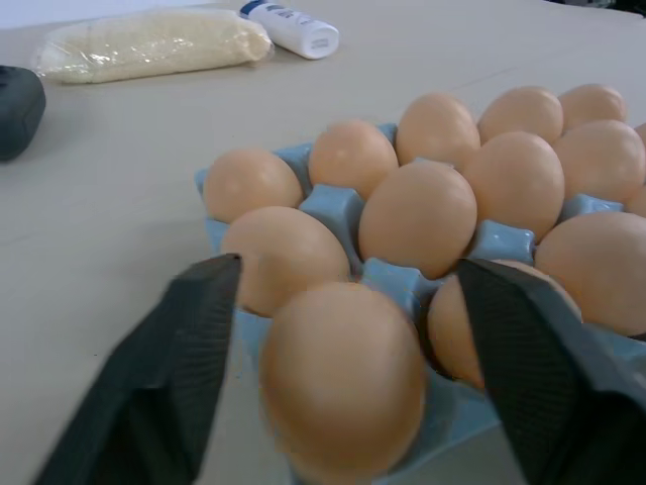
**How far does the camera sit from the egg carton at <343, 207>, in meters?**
0.150 m.

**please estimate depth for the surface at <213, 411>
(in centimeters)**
7.6 cm.

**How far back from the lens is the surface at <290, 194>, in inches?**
6.4 in.

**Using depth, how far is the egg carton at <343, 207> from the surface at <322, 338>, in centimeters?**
7.2 cm.

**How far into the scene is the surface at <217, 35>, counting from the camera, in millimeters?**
356 mm.

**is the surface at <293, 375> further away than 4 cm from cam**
Yes.

